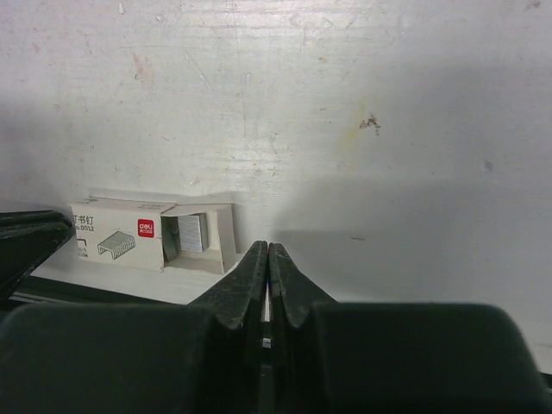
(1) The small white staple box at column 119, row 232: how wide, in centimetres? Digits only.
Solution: 3.1
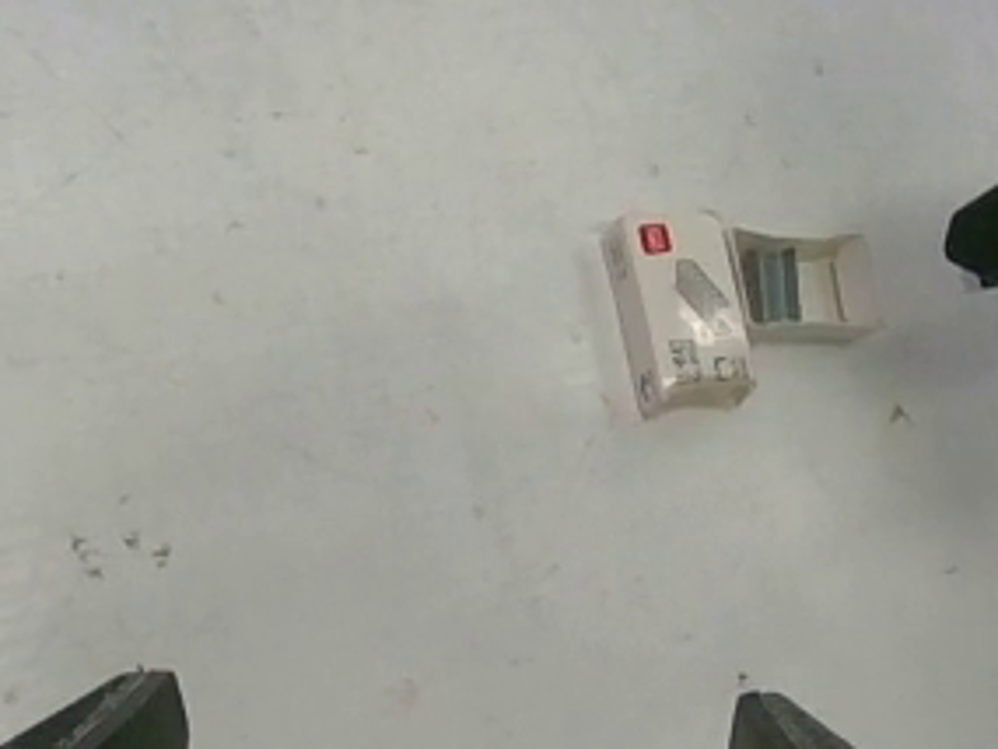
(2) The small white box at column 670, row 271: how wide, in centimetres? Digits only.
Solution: 3.4
